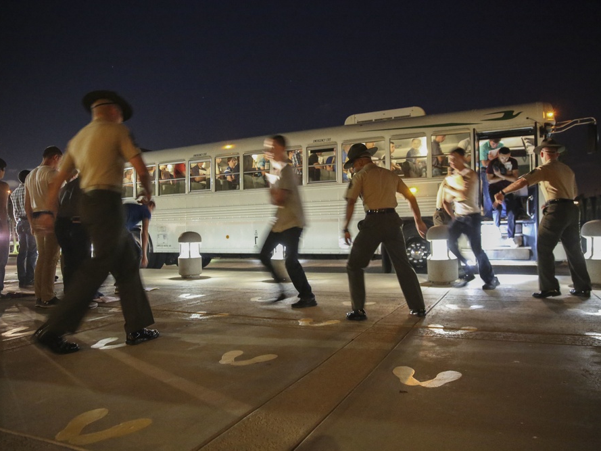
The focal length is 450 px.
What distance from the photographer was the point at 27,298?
21.0 ft

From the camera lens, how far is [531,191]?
909 centimetres

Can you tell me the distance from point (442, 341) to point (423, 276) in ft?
17.9

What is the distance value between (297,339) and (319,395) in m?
1.25

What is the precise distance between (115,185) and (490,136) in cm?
802

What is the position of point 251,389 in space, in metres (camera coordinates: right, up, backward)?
(-0.28, -0.95, -2.58)

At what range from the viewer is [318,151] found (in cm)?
1033

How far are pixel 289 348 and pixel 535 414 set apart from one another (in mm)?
1766

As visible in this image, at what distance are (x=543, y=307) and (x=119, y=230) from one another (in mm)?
4381

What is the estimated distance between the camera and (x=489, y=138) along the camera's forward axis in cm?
924

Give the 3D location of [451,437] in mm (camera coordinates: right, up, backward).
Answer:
(658, -920, -1949)

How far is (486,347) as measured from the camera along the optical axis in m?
3.34

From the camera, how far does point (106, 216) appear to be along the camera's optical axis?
3291 millimetres

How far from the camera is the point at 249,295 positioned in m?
6.36

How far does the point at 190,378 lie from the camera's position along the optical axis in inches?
111

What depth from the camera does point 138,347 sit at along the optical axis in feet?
11.8

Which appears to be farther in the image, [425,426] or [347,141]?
[347,141]

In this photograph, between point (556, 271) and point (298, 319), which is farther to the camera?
point (556, 271)

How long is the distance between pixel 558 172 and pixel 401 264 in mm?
2607

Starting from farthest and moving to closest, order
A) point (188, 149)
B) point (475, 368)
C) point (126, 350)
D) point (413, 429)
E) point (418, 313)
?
point (188, 149)
point (418, 313)
point (126, 350)
point (475, 368)
point (413, 429)

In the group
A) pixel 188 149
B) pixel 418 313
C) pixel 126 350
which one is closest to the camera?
pixel 126 350

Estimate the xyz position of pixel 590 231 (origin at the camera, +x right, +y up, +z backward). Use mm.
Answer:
(4236, -89, -6564)

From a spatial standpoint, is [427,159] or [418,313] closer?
[418,313]
